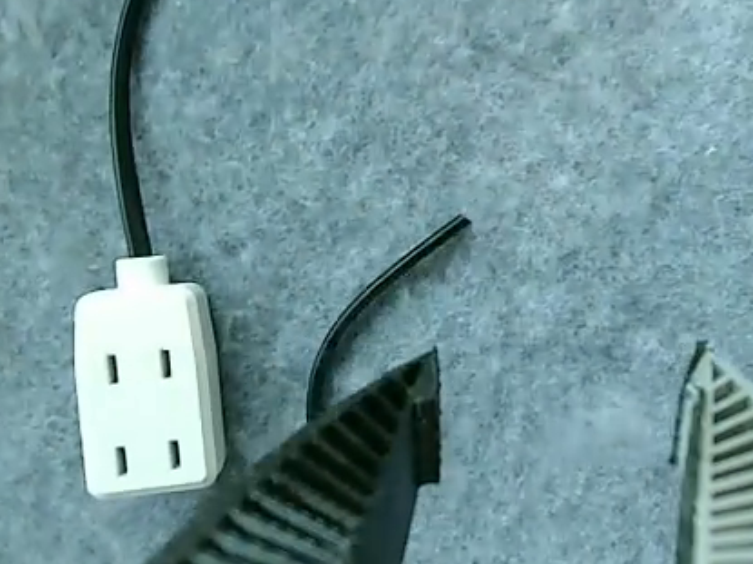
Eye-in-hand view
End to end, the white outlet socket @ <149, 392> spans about 6 cm.
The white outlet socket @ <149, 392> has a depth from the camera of 19 cm.
